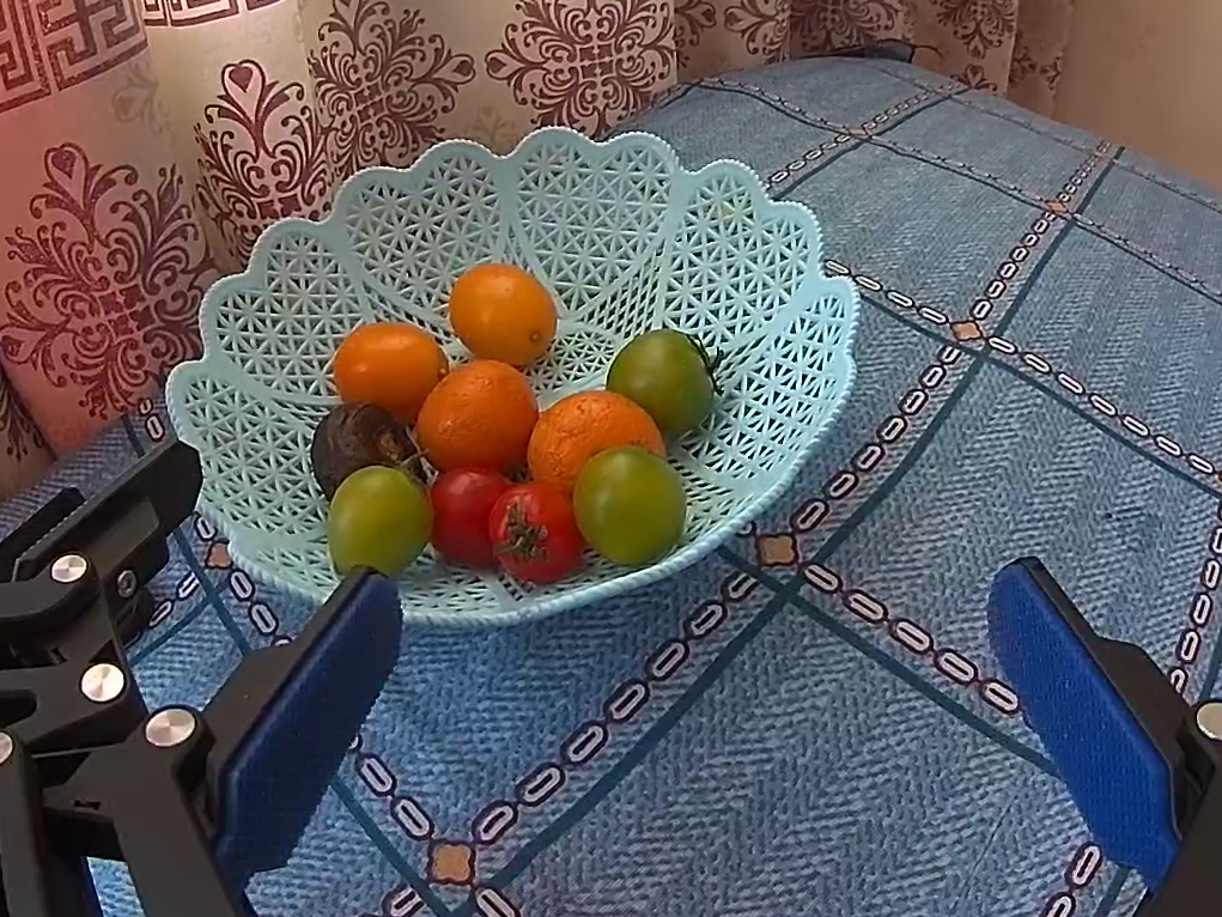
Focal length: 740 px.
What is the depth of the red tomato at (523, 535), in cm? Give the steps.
Real size ≈ 2.1 cm
Edge pixels: (493, 543), (575, 523)
Apparent size = sqrt((575 - 493)^2 + (543 - 523)^2) = 84 px
Depth = focal length * real size / apparent size = 740 * 2.1 / 84 = 18.5 cm
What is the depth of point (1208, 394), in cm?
25.6
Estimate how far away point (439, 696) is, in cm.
17.5
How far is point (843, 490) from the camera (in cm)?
22.9
